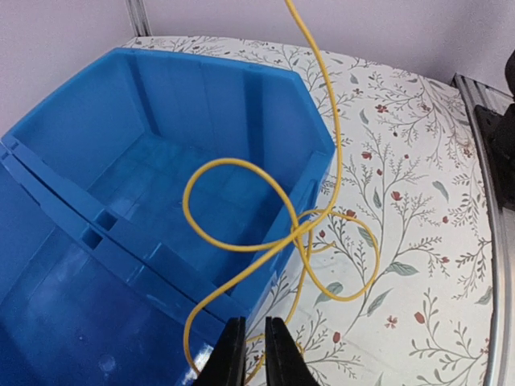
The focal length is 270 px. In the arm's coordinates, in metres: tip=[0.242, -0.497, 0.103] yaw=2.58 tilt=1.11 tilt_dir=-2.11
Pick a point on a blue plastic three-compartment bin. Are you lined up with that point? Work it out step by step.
Blue plastic three-compartment bin: at (113, 146)
Going straight down, the gripper lands at: (260, 349)
Error right in the image ≈ -0.163 m
Error up in the image ≈ 0.192 m
Image right, in the arm's axes = (cos(yaw), sin(yaw)) = (cos(2.58), sin(2.58)) = (-0.846, 0.533)
Image up, in the arm's axes = (-sin(yaw), cos(yaw)) = (-0.533, -0.846)
Move = error right × image right + error up × image up = -0.163 × (-0.846, 0.533) + 0.192 × (-0.533, -0.846) = (0.036, -0.249) m
Goal = tip + move = (0.242, -0.497) + (0.036, -0.249) = (0.278, -0.746) m
Distance to move = √(0.036² + (-0.249)²) = 0.252 m
Lined up (within 0.02 m)? 0.252 ≥ 0.02, so no
